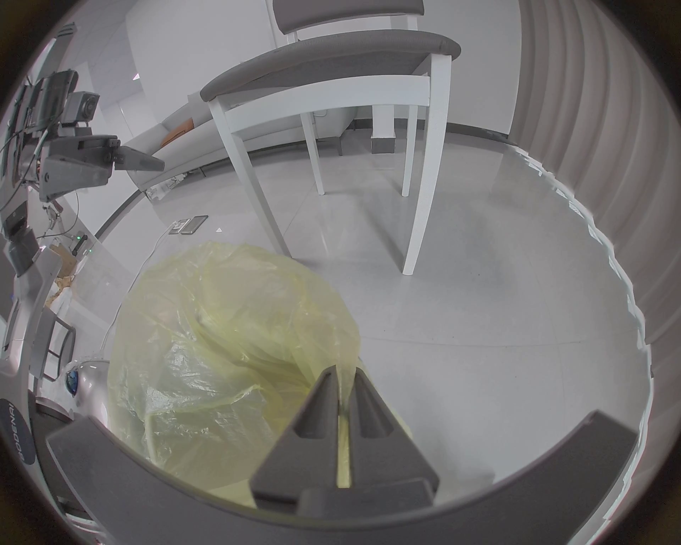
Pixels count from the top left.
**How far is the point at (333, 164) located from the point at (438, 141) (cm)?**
~84.8 cm

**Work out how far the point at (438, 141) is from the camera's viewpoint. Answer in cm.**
~20.1 cm

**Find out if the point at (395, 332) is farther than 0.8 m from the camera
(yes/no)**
no

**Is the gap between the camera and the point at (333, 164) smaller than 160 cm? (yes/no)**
yes

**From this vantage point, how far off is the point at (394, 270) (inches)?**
~17.8 in

